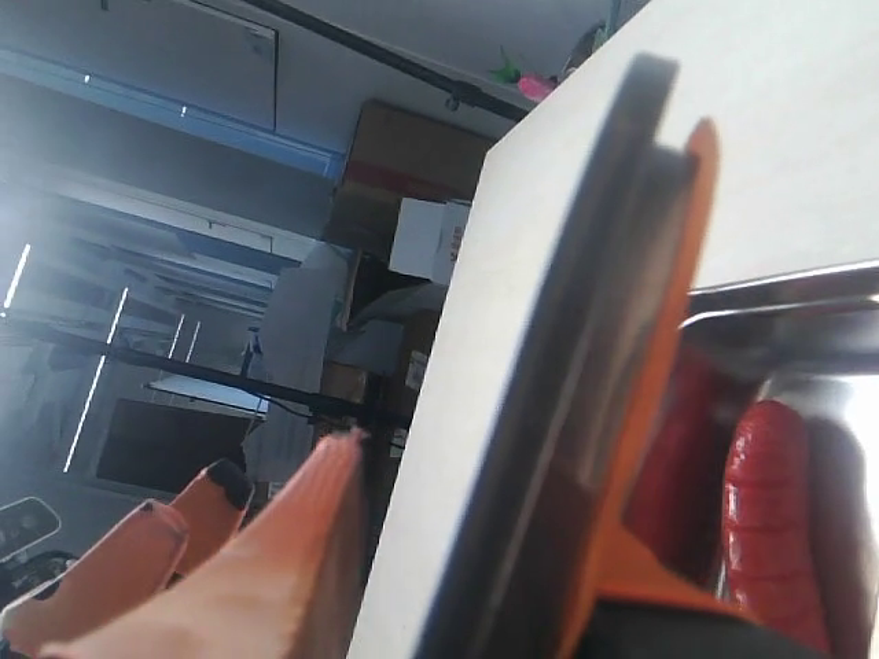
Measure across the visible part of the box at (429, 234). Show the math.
True size ≈ 19.5 cm
Edge pixels: (421, 277), (436, 203)
Apparent size = √((436 - 421)² + (277 - 203)²) = 76 px
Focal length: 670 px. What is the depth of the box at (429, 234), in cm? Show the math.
Distance = focal length · true size / apparent size = 670 · 19.5 / 76 = 171.9 cm
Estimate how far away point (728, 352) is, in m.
0.28
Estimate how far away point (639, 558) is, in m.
0.08
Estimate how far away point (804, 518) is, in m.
0.24
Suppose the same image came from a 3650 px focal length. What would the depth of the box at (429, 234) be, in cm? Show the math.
Distance = focal length · true size / apparent size = 3650 · 19.5 / 76 = 936.5 cm
